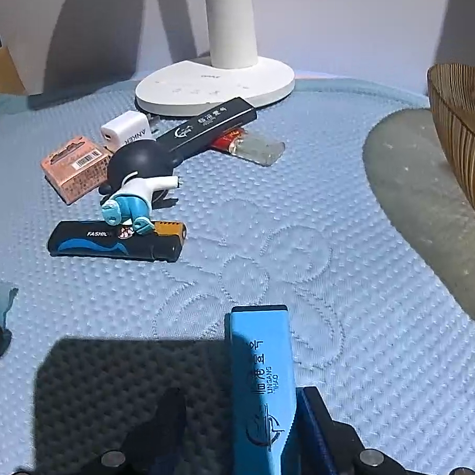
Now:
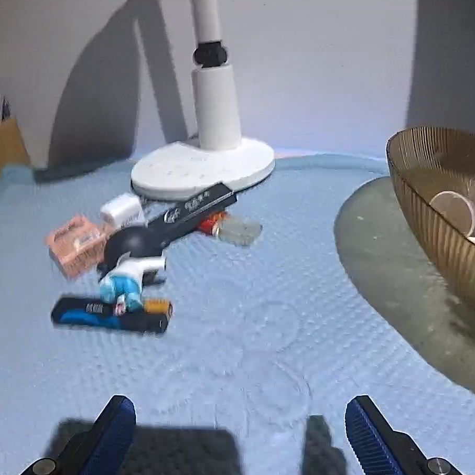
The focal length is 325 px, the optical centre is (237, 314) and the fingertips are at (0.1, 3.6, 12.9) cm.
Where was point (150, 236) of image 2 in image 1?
[160, 153]
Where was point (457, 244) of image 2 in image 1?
out of view
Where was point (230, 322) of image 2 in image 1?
[252, 248]
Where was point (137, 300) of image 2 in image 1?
[146, 222]
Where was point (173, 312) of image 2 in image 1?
[187, 235]
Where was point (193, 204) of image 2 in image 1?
[208, 119]
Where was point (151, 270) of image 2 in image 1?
[161, 189]
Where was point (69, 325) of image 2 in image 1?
[69, 254]
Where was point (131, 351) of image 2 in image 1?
[140, 279]
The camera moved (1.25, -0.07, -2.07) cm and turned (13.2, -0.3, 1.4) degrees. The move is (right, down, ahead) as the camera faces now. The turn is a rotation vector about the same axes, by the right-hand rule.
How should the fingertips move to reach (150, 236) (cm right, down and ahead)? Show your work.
Match in image 1: (160, 153)
Lens distortion: too large to triangulate
Estimated depth ≈ 20.7 cm
Right of the camera ≈ -5.8 cm
Down from the camera ≈ -5.2 cm
From the fingertips = (right, down, depth) - fingertips = (-5.8, -5.2, 20.7) - (0.1, 3.6, 12.9) = (-5.9, -8.8, 7.8) cm
Is that point where the fingertips would close? no
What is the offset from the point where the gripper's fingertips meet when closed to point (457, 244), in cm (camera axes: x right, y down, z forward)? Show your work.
Match in image 1: out of view, so can't triangulate
Estimated depth ≈ 12.1 cm
Right of the camera ≈ 10.1 cm
Down from the camera ≈ -3.2 cm
From the fingertips = (right, down, depth) - fingertips = (10.1, -3.2, 12.1) - (0.1, 3.6, 12.9) = (10.0, -6.8, -0.8) cm
Is that point where the fingertips would close? no
